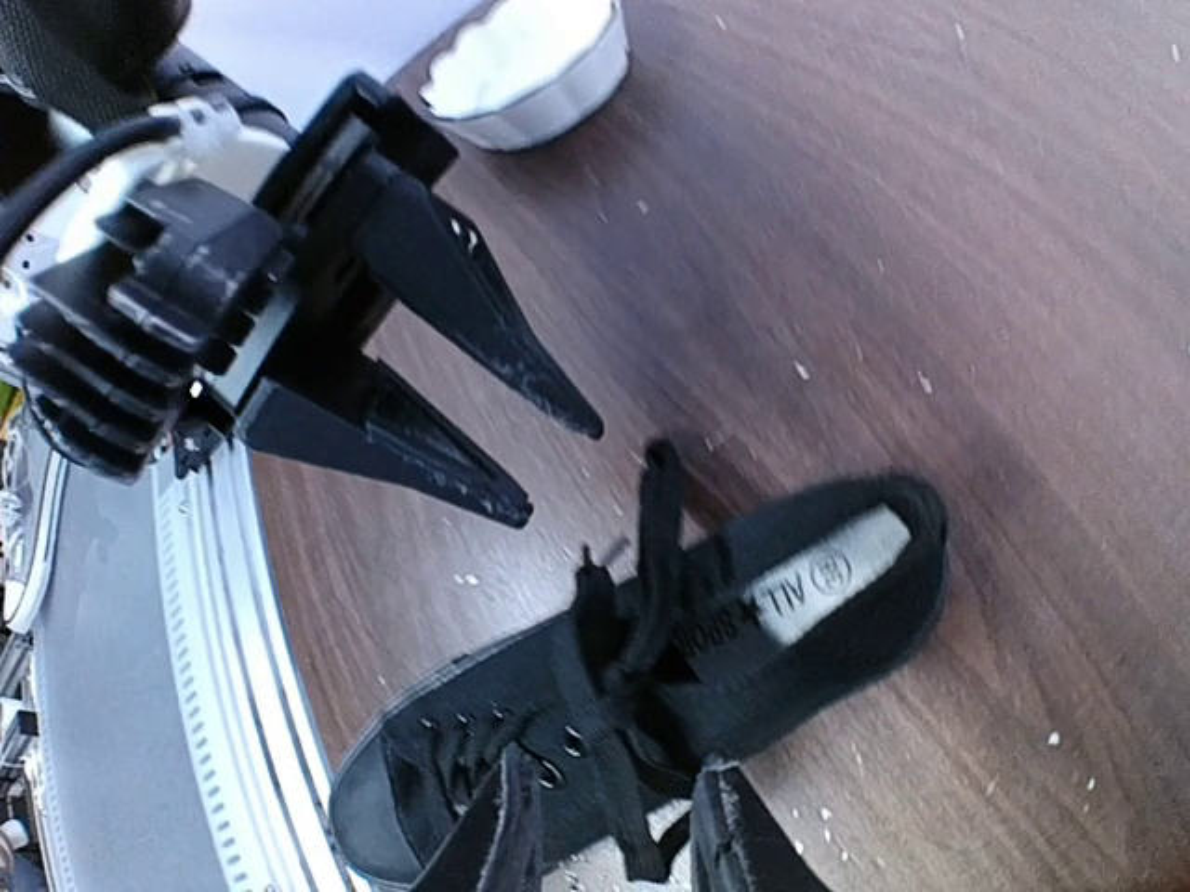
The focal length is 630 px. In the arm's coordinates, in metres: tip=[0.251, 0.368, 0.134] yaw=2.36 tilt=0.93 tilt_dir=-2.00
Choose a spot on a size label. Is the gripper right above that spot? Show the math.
Size label: at (766, 617)
Spot straight below the gripper: (767, 739)
Offset right in the picture ≈ 0.013 m
Offset up in the picture ≈ 0.035 m
Picture right, in the arm's axes = (cos(yaw), sin(yaw)) = (cos(2.36), sin(2.36)) = (-0.710, 0.704)
Picture up, in the arm's axes = (-sin(yaw), cos(yaw)) = (-0.704, -0.710)
Move = offset right × picture right + offset up × picture up = 0.013 × (-0.710, 0.704) + 0.035 × (-0.704, -0.710) = (-0.034, -0.016) m
Target = tip + move = (0.251, 0.368) + (-0.034, -0.016) = (0.217, 0.352) m
Length of the move = √((-0.034)² + (-0.016)²) = 0.038 m
Lined up (within 0.02 m)? 0.038 ≥ 0.02, so no
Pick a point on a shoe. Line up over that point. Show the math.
Shoe: at (683, 664)
Spot straight below the gripper: (767, 739)
Offset right in the picture ≈ -0.010 m
Offset up in the picture ≈ 0.024 m
Picture right, in the arm's axes = (cos(yaw), sin(yaw)) = (cos(2.36), sin(2.36)) = (-0.710, 0.704)
Picture up, in the arm's axes = (-sin(yaw), cos(yaw)) = (-0.704, -0.710)
Move = offset right × picture right + offset up × picture up = -0.010 × (-0.710, 0.704) + 0.024 × (-0.704, -0.710) = (-0.010, -0.024) m
Target = tip + move = (0.251, 0.368) + (-0.010, -0.024) = (0.241, 0.344) m
Length of the move = √((-0.010)² + (-0.024)²) = 0.026 m
Lined up before the move (within 0.02 m)? 0.026 ≥ 0.02, so no
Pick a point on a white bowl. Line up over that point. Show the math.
White bowl: at (534, 88)
Spot straight below the gripper: (767, 739)
Offset right in the picture ≈ -0.070 m
Offset up in the picture ≈ 0.311 m
Picture right, in the arm's axes = (cos(yaw), sin(yaw)) = (cos(2.36), sin(2.36)) = (-0.710, 0.704)
Picture up, in the arm's axes = (-sin(yaw), cos(yaw)) = (-0.704, -0.710)
Move = offset right × picture right + offset up × picture up = -0.070 × (-0.710, 0.704) + 0.311 × (-0.704, -0.710) = (-0.169, -0.270) m
Target = tip + move = (0.251, 0.368) + (-0.169, -0.270) = (0.082, 0.098) m
Length of the move = √((-0.169)² + (-0.270)²) = 0.319 m
Lined up before the move (within 0.02 m)? 0.319 ≥ 0.02, so no
